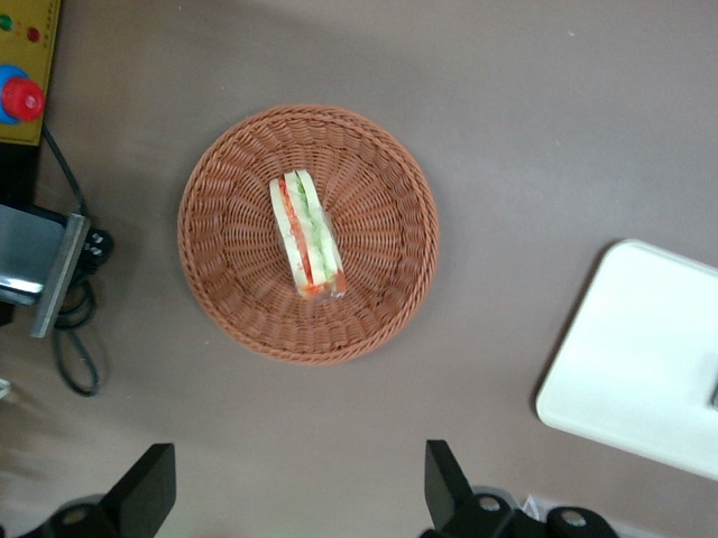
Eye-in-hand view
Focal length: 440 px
**Under 30 inches from the camera, pixel column 521, row 172?**
yes

**What depth does the camera see pixel column 586, row 45 at (inches)? Roughly is fine. Leave out the unit.**
19

**Next, the distance between pixel column 565, row 343 and pixel column 666, row 503. Give it in inches. Roughly is fine. Leave out the unit.**
12

**Which is farther out, pixel column 619, row 216 or pixel column 344, row 507?**
pixel column 344, row 507

**What is the Euclidean distance between pixel column 586, row 45 and pixel column 194, row 17 (inches)? Roughly is fine. Leave out the unit.**
18

